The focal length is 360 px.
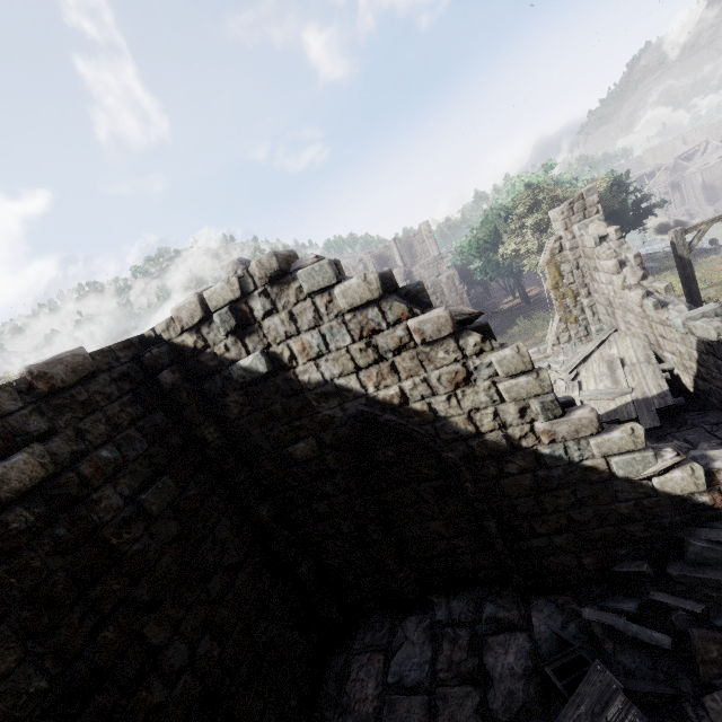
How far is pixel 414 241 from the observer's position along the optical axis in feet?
174

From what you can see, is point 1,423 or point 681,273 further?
point 681,273

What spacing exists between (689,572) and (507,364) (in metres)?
3.79

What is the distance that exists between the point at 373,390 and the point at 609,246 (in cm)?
994

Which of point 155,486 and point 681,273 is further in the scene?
point 681,273

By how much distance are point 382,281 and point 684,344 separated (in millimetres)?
8008

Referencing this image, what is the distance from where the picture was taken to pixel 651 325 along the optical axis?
9.79 m

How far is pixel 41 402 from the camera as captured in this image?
4293 millimetres

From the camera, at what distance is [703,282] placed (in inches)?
733

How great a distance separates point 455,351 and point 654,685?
466 centimetres

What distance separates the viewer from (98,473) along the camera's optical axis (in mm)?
4574

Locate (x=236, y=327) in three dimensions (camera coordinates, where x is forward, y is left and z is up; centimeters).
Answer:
(563, 194, 52)

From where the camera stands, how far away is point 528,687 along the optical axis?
201 inches

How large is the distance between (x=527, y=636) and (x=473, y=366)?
14.5 feet

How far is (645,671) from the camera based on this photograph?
4664 millimetres

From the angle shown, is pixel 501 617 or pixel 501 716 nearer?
pixel 501 716

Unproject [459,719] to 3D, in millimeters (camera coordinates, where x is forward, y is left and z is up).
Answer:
(5148, -1408, -5108)

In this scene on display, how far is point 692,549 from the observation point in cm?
507

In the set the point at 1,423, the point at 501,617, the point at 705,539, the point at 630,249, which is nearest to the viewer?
the point at 1,423

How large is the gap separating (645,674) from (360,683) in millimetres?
4256

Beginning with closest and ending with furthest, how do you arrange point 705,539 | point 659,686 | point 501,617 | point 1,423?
point 1,423 → point 659,686 → point 705,539 → point 501,617

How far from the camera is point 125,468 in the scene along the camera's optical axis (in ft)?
16.1

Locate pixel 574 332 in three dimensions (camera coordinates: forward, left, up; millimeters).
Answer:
(13727, -8129, 1094)
